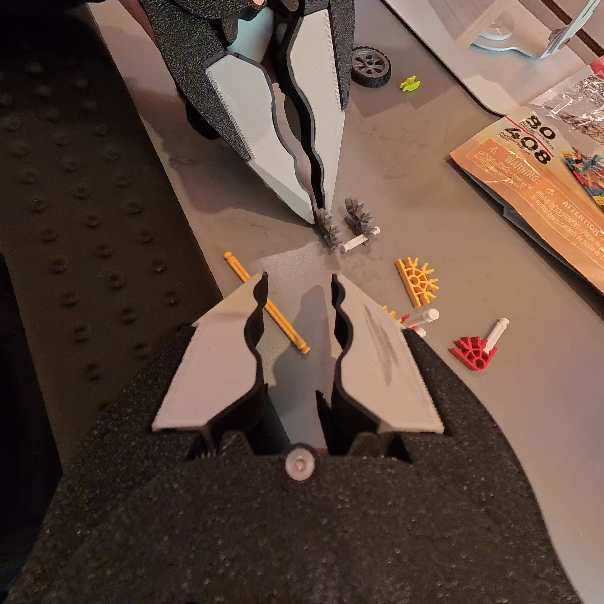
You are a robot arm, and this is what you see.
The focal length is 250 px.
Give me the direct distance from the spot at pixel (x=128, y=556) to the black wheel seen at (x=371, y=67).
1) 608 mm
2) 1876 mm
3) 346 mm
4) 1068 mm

3) 346 mm

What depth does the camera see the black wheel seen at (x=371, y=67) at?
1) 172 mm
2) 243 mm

2) 243 mm

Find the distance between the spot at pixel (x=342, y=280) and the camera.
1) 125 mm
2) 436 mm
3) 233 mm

1) 125 mm

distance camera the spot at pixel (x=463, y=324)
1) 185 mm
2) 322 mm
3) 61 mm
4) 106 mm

1) 185 mm

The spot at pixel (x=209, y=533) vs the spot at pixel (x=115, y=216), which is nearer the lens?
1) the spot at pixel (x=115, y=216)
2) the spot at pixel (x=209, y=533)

2) the spot at pixel (x=209, y=533)

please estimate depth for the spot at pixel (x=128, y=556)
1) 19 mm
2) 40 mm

2) 40 mm

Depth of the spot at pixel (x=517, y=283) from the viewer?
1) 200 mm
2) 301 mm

1) 200 mm

